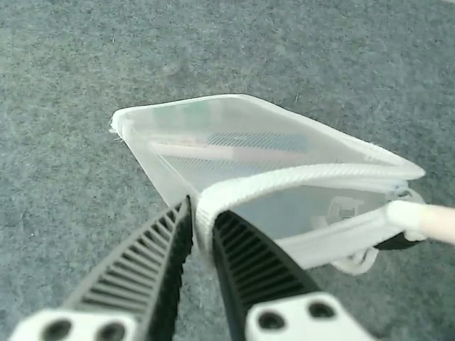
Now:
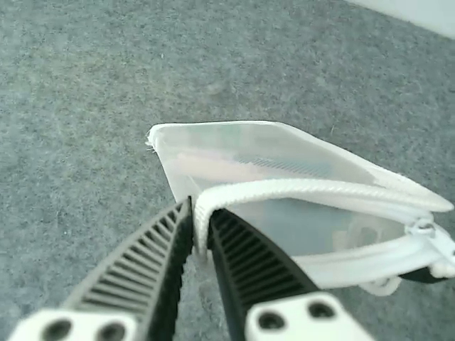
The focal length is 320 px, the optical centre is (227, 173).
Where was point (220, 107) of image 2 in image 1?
[179, 88]
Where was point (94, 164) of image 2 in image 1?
[55, 161]
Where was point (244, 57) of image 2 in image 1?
[200, 33]
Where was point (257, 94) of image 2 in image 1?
[216, 71]
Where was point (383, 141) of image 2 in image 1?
[349, 104]
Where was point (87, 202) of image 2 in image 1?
[51, 200]
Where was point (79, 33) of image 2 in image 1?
[23, 25]
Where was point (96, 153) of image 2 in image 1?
[54, 150]
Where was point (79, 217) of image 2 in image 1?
[44, 217]
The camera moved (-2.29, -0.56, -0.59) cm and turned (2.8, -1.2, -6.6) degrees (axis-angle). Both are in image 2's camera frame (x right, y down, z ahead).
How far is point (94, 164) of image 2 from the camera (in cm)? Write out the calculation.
Match in image 1: (55, 161)
Lens distortion: small
With the camera's turn undone = (55, 161) rotated by (-2.8, 1.2, 6.6) degrees = (65, 158)
Disparity in x = 65 - 94 = -29 px
Pixels from centre = 65 - 227 = -162 px
Depth = (focal length × move right - pixels from centre × move ahead) / disparity = (320 × (-2.29) - (-162) × (-0.59)) / (-29) = (-732.8 - 95.58) / (-29) = -828.38 / (-29) = 28.6 cm
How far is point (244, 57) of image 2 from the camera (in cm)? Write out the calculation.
Match in image 1: (200, 33)
Lens distortion: small
With the camera's turn undone = (200, 33) rotated by (-2.8, 1.2, 6.6) degrees = (222, 50)
Disparity in x = 222 - 244 = -22 px
Pixels from centre = 222 - 227 = -5 px
Depth = (focal length × move right - pixels from centre × move ahead) / disparity = (320 × (-2.29) - (-5) × (-0.59)) / (-22) = (-732.8 - 2.95) / (-22) = -735.75 / (-22) = 33.4 cm
